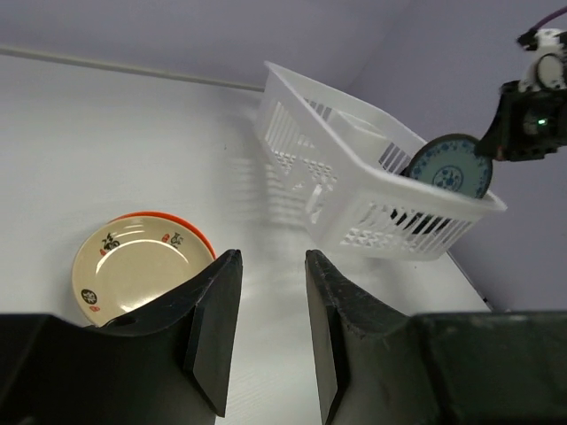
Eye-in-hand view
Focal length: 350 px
depth of the spot at pixel 20,290
Use m.
Answer:
Approx. 0.344 m
How far away from the viewer does the spot at pixel 284,101 sit (m)?
Answer:
Approx. 0.586 m
am i right that the spot at pixel 366,135 is further from camera than the spot at pixel 314,270
Answer:
Yes
Let me check the distance from the spot at pixel 366,135 to the spot at pixel 214,267. Use m.
Answer:
Approx. 0.680 m
For the spot at pixel 211,308 and the spot at pixel 214,267, which is farther from the camera?
Answer:
The spot at pixel 214,267
How far back from the lens is the spot at pixel 397,194 (m)?
Answer:
Approx. 0.415 m
